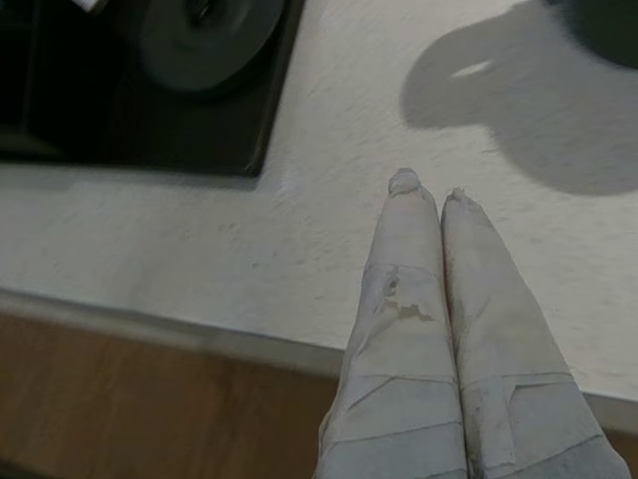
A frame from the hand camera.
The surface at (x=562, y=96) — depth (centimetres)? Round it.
34 cm
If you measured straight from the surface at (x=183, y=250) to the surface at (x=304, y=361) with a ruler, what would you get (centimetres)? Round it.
13 cm
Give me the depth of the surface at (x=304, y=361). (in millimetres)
406 mm
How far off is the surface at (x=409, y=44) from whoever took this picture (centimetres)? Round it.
41 cm
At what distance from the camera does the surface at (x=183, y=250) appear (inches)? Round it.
18 in
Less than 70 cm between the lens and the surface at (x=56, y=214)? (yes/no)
yes
